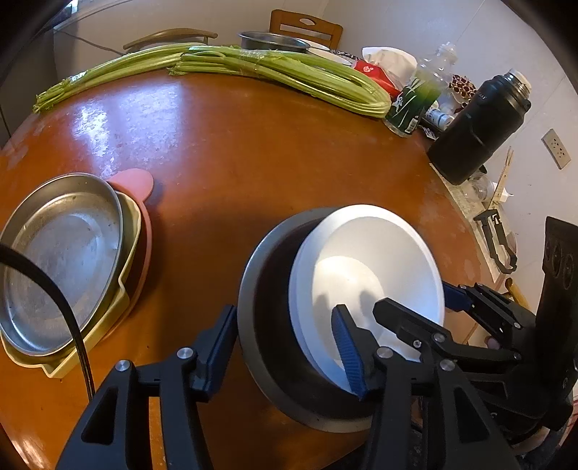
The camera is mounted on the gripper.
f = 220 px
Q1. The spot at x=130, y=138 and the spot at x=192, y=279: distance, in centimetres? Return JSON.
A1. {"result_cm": 19.3}

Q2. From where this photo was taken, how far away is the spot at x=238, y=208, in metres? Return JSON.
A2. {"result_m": 0.183}

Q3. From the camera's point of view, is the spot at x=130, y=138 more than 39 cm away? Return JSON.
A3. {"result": false}

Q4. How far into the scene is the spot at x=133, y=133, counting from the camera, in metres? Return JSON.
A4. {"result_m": 0.188}

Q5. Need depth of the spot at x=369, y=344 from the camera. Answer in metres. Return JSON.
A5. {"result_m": 0.083}

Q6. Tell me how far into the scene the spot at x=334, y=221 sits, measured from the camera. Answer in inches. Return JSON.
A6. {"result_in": 4.6}

